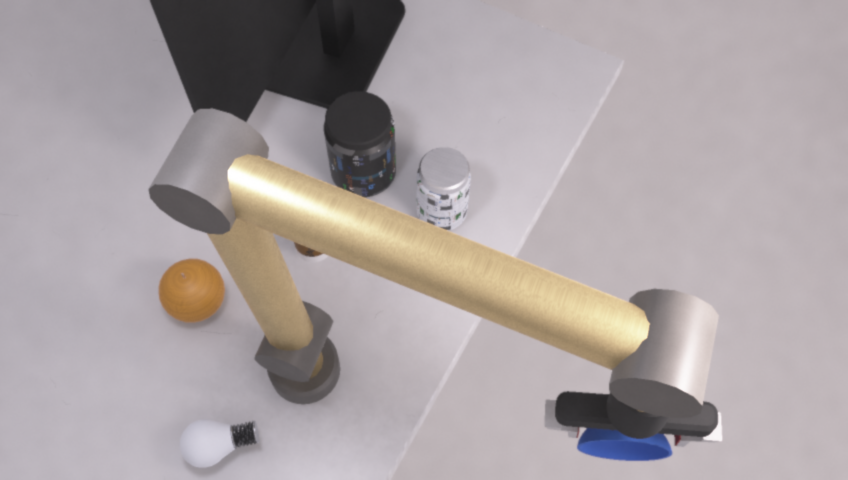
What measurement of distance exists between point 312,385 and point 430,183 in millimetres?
264

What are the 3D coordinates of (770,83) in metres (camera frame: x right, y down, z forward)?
(0.940, -0.425, 2.217)

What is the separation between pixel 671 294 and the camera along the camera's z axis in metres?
0.544

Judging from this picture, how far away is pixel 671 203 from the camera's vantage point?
2.035 metres

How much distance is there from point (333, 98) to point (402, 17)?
17.6 centimetres

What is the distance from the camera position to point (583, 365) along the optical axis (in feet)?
6.013

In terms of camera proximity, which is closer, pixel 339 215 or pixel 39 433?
pixel 339 215

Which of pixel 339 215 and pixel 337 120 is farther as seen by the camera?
pixel 337 120

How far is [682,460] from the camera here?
173.5 cm

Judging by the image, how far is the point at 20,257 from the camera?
3.308 ft

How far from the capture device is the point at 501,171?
1.074 metres

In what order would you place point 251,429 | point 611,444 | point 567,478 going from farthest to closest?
point 567,478 > point 251,429 > point 611,444

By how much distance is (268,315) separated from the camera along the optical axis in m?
0.743

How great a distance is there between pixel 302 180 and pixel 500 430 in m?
1.304

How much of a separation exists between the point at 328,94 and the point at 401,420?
0.462 metres

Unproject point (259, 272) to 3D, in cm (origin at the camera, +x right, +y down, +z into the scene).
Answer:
(-13.6, 2.7, 67.3)

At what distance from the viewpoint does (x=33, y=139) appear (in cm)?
109.1
